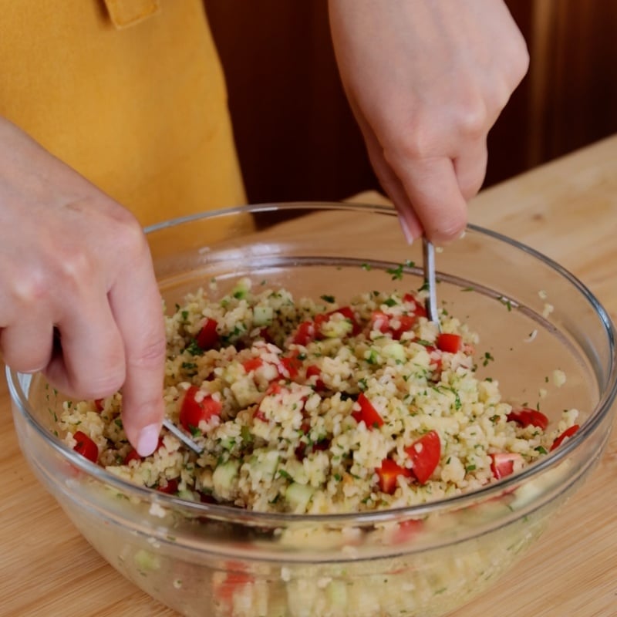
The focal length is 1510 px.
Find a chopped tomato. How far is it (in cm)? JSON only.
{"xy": [424, 455], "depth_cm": 59.8}
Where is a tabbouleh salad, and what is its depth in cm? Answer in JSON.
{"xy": [318, 406], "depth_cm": 62.1}
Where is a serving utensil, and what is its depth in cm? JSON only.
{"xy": [429, 280], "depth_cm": 72.3}
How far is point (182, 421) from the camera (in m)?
0.628
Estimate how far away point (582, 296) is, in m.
0.694
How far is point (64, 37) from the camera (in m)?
0.808
